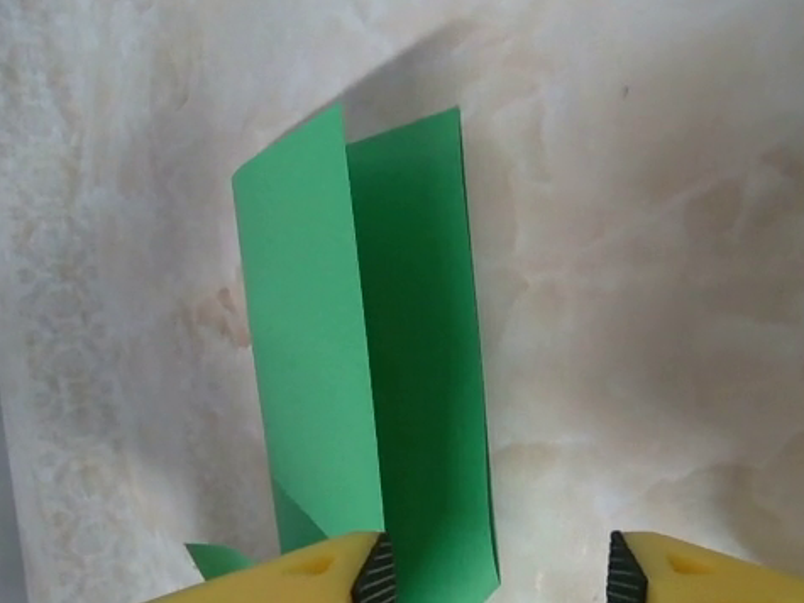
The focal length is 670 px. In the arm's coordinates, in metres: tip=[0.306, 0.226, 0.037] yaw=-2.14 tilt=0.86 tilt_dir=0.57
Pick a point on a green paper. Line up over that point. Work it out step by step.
Green paper: at (217, 559)
Spot straight below the gripper: (619, 506)
Offset right in the picture ≈ -0.175 m
Offset up in the picture ≈ -0.074 m
Picture right, in the arm's axes = (cos(yaw), sin(yaw)) = (cos(-2.14), sin(-2.14)) = (-0.539, -0.842)
Picture up, in the arm's axes = (-sin(yaw), cos(yaw)) = (0.842, -0.539)
Move = offset right · picture right + offset up · picture up = -0.175 · (-0.539, -0.842) + (-0.074) · (0.842, -0.539) = (0.032, 0.187) m
New position = tip + move = (0.306, 0.226) + (0.032, 0.187) = (0.338, 0.413) m
Length of the move = √(0.032² + 0.187²) = 0.190 m
Lined up already (within 0.02 m)? 0.190 ≥ 0.02, so no
